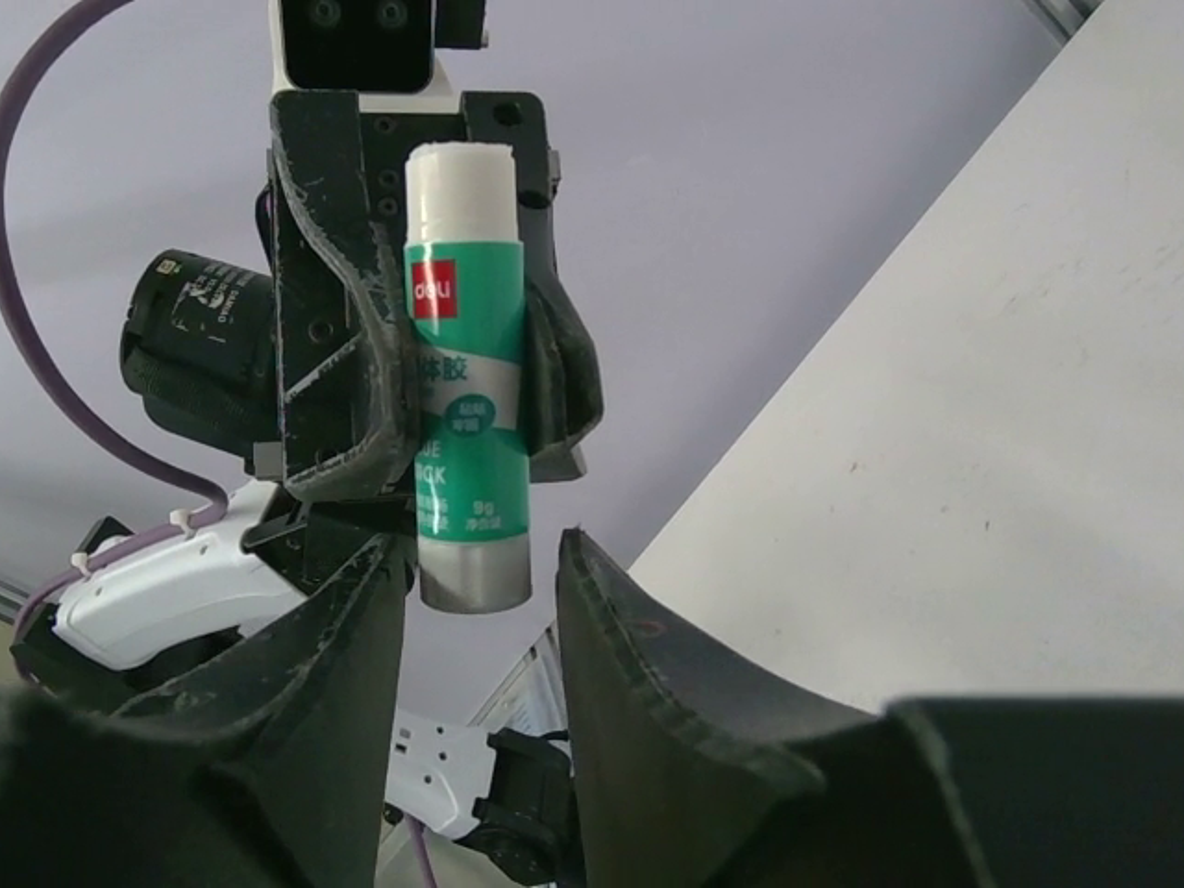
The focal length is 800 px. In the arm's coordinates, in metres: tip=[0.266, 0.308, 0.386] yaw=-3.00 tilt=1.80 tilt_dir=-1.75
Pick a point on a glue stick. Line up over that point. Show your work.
Glue stick: at (461, 239)
Going straight down, the gripper lands at: (481, 546)
Error right in the image ≈ 0.044 m, after correcting for the viewing angle (in raw pixels, the point is left of the landing spot)
Error up in the image ≈ 0.002 m
Image right, in the arm's axes = (cos(yaw), sin(yaw)) = (cos(-3.00), sin(-3.00)) = (-0.990, -0.141)
Image up, in the arm's axes = (-sin(yaw), cos(yaw)) = (0.141, -0.990)
Move = error right * image right + error up * image up = 0.044 * (-0.990, -0.141) + 0.002 * (0.141, -0.990) = (-0.043, -0.008) m
Target = tip + move = (0.266, 0.308) + (-0.043, -0.008) = (0.223, 0.300) m
Length of the move = sqrt((-0.043)^2 + (-0.008)^2) = 0.044 m
Already lined up (within 0.02 m)? 0.044 >= 0.02, so no
